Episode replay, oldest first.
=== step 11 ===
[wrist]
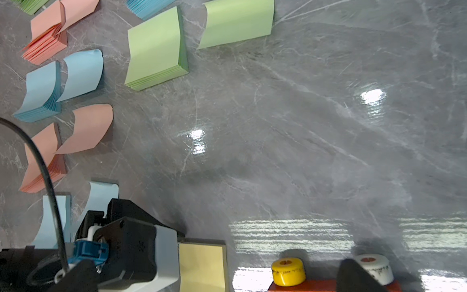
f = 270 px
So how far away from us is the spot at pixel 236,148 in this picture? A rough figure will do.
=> ~28 centimetres
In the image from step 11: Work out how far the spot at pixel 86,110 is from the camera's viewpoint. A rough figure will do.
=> ~36 centimetres
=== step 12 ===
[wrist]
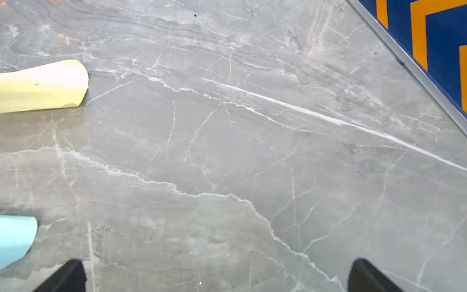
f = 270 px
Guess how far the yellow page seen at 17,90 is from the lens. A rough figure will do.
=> ~22 centimetres
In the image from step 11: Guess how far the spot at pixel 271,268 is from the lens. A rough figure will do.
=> ~27 centimetres
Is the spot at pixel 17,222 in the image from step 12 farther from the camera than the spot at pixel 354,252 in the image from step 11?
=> no
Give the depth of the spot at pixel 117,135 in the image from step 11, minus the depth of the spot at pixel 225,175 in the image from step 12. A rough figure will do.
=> 16 centimetres
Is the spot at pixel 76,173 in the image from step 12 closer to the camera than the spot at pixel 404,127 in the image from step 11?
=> yes
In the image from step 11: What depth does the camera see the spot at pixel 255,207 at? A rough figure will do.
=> ~27 centimetres
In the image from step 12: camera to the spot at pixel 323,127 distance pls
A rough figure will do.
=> ~22 centimetres
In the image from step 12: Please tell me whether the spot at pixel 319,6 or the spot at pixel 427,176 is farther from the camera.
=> the spot at pixel 319,6
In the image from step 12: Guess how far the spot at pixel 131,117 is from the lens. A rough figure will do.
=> ~21 centimetres
